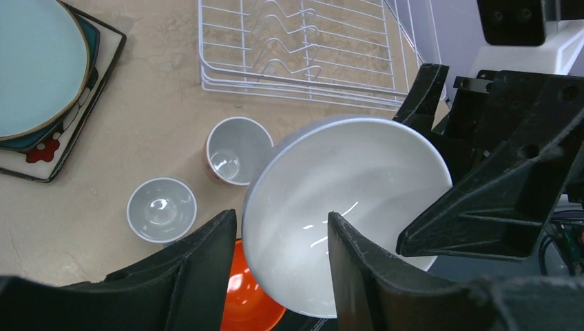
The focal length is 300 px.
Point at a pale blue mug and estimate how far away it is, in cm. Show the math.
Position in the image: (162, 209)
Edges: (161, 178), (161, 243)
Size in the image = 243 - 178 = 65 px
Real size: about 6.8 cm
Depth = focal length * real size / size in the image = 300 * 6.8 / 65 = 31.4 cm
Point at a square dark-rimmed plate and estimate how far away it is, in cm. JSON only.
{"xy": [41, 155], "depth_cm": 33.0}
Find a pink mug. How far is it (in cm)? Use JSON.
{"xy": [238, 150], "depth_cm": 42.7}
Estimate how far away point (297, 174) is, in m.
0.150
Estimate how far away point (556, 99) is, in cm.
14.9
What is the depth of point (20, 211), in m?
0.328
